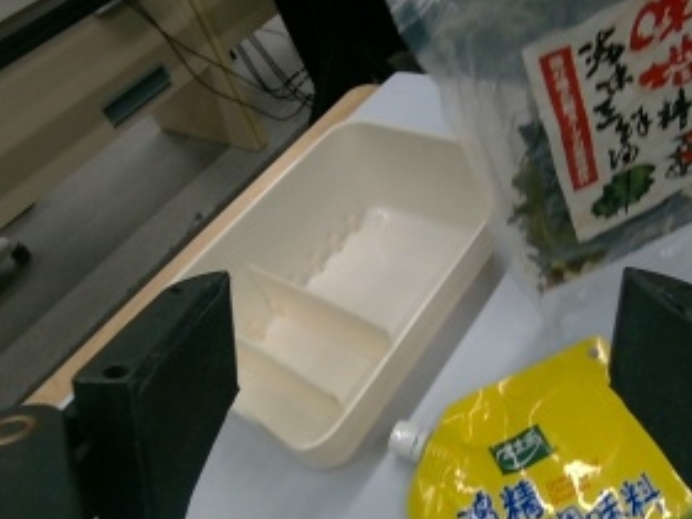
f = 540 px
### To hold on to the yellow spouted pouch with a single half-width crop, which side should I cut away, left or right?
Left

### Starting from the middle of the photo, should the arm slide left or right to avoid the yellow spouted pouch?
Left

